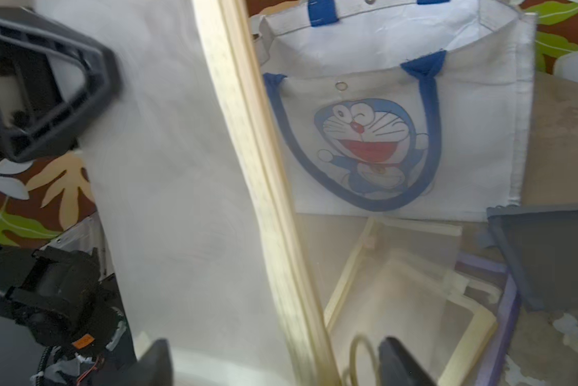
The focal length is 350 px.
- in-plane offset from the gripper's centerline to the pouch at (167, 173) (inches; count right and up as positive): -1.7, 0.8
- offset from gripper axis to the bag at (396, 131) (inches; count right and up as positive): 5.1, -2.1
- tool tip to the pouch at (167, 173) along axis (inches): 2.4
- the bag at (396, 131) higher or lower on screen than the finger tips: higher
